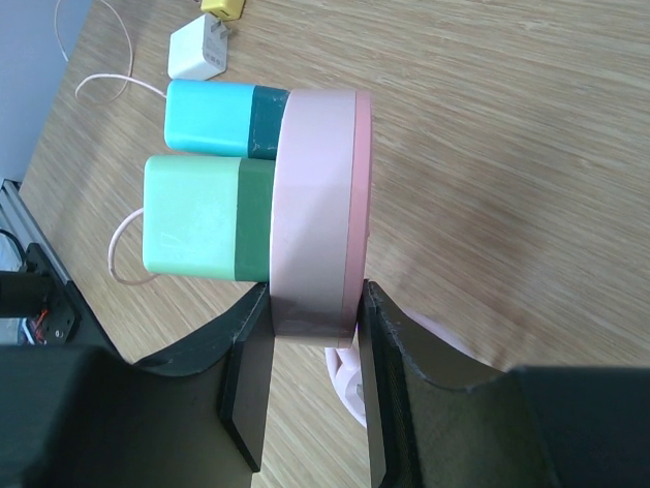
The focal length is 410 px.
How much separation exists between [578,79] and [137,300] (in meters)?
0.45

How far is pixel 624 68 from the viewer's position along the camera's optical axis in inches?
8.71

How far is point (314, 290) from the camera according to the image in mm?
122

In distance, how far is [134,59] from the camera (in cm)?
52.9

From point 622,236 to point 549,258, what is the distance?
0.04 metres

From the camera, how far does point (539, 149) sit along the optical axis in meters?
0.24

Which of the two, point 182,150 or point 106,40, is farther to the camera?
point 106,40

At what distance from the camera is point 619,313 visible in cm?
20.8

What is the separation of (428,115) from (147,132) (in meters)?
0.35

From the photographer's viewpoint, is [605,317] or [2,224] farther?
[2,224]

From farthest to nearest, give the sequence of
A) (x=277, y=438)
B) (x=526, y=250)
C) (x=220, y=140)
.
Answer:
(x=277, y=438)
(x=526, y=250)
(x=220, y=140)

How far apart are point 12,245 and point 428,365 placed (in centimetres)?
78.2

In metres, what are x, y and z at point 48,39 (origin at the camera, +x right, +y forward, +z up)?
(-0.457, 0.660, 0.337)

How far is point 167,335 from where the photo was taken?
410mm

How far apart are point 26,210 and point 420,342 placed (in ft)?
2.55

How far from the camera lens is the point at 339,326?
0.13 meters

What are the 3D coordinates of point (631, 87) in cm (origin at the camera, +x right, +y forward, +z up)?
(16.7, 21.8, 8.5)

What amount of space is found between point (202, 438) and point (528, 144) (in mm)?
247

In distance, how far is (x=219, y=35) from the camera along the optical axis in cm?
41.1

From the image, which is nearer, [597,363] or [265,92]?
[265,92]

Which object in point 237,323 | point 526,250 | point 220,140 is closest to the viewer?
point 237,323

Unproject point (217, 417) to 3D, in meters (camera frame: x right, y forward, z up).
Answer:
(-0.019, 0.072, -0.031)

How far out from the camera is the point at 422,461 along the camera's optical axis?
0.06 m
